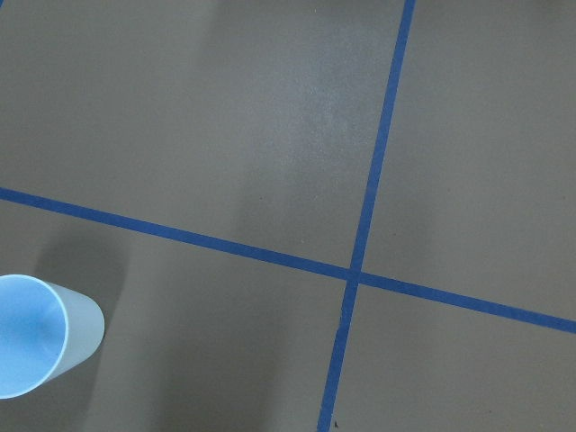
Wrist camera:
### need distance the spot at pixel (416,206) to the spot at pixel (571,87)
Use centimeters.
19.5 centimeters

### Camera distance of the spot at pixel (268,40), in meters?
0.402 meters

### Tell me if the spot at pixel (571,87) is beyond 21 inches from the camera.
no

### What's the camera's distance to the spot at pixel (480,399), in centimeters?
33.7 centimeters

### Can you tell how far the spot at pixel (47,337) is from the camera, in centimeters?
34.1 centimeters

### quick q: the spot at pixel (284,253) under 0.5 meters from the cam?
yes

